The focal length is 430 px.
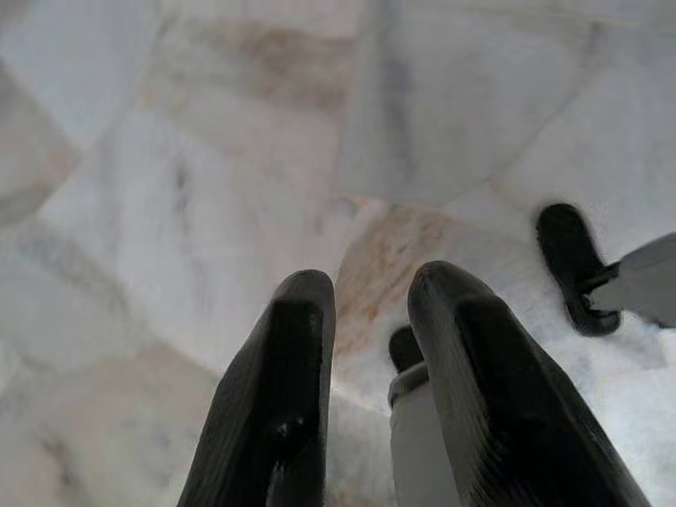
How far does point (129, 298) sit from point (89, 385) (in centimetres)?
18.0

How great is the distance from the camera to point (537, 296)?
2.083 feet

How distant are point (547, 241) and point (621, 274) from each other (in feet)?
0.453

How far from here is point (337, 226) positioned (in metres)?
0.672

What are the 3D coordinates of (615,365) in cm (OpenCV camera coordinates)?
(39.8, 16.2, 62.4)

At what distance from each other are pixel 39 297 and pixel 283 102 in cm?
55.7

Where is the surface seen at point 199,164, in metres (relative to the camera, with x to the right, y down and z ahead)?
(-0.238, -0.150, 0.702)

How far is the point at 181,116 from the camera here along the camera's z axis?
2.335ft

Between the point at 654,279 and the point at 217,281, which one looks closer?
the point at 654,279

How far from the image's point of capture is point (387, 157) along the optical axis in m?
0.665

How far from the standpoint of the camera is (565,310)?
63.2 centimetres

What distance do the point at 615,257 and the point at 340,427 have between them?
0.485m

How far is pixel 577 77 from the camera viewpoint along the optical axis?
2.085 ft

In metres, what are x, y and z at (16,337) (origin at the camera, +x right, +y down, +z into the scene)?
(-0.599, 0.150, 0.774)

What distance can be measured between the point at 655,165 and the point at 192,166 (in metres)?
0.711

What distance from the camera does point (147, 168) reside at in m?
0.721

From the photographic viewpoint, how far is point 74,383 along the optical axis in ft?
2.481

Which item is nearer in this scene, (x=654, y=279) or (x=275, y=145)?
(x=654, y=279)

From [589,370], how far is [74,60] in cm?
106.0

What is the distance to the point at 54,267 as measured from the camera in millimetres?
755
